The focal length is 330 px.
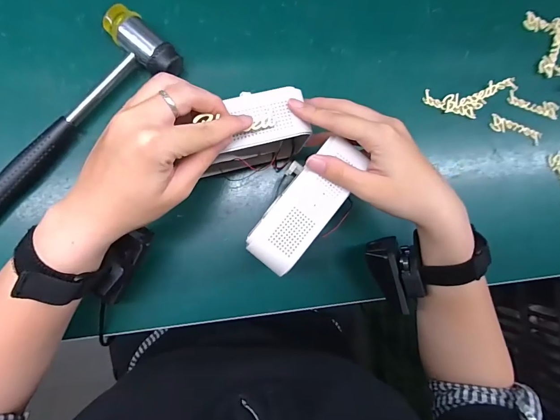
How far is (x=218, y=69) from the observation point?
374 mm

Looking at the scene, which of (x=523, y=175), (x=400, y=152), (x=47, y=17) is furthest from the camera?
(x=523, y=175)

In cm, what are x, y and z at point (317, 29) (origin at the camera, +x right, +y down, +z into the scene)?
(4.2, -20.2, 37.3)

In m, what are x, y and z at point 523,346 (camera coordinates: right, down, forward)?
(0.367, 0.205, 0.500)

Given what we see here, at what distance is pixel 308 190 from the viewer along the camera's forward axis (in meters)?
0.27

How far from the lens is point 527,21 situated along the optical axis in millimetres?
401

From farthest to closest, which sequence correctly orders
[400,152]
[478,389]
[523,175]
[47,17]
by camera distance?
1. [523,175]
2. [47,17]
3. [478,389]
4. [400,152]

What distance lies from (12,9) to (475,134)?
52.5 cm

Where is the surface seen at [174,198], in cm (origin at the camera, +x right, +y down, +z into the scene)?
(-7.4, -0.8, 23.2)

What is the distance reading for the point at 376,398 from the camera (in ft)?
0.78

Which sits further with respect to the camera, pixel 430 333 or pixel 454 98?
pixel 454 98

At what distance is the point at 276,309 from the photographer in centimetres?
36.3

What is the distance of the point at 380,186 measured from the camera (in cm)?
25.4

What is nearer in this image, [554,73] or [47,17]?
[47,17]

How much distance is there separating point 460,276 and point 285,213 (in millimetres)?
159

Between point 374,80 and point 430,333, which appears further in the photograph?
point 374,80

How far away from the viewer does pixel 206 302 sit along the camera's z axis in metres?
0.36

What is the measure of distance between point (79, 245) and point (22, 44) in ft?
0.87

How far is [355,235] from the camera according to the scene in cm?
38.5

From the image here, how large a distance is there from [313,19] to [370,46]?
7.1 centimetres

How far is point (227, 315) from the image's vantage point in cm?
35.6

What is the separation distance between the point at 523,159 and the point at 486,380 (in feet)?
0.84

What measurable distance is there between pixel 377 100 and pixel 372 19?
92mm
